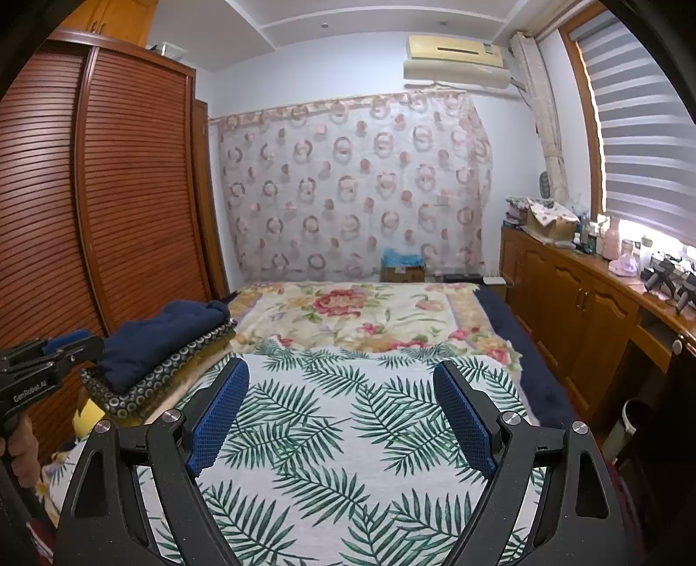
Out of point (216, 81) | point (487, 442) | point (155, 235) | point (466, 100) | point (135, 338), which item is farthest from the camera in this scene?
point (216, 81)

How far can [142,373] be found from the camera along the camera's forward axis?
0.316m

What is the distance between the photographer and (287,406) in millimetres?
367

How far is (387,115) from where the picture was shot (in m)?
1.741

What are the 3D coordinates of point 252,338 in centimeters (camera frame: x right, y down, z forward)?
(-36.2, 20.4, 105.5)

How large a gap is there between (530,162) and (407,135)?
1.100m

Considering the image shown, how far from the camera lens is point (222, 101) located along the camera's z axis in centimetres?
182.9

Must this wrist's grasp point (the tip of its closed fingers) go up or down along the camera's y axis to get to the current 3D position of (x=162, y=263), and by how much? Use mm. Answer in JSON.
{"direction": "up", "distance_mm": 151}

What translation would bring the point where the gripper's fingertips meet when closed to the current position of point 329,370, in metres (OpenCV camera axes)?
(-0.019, 0.101, 0.312)

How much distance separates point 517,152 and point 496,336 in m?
1.732

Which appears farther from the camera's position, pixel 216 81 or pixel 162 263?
pixel 216 81

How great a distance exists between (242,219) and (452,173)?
70.38 inches

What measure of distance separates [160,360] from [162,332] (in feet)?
0.185

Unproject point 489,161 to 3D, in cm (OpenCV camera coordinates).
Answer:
(118.5, -101.1, 172.0)

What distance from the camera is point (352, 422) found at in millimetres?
329

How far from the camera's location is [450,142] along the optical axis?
1.726 meters

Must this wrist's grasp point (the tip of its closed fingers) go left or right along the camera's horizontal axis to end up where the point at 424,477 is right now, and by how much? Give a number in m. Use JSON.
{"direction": "right", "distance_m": 0.095}

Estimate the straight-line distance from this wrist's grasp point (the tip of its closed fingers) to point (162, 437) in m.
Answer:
0.090

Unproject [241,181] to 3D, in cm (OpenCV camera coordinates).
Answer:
(-85.0, -92.2, 206.8)

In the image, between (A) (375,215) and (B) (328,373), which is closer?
(B) (328,373)

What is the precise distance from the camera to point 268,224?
2177 mm

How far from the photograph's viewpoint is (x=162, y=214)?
100.3 cm

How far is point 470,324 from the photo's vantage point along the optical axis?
1036 mm

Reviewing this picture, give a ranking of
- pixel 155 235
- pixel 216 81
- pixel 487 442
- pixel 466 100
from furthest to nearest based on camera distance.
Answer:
pixel 216 81 > pixel 466 100 > pixel 155 235 > pixel 487 442

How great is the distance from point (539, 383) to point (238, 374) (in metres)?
0.883

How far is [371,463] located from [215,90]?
2813 millimetres
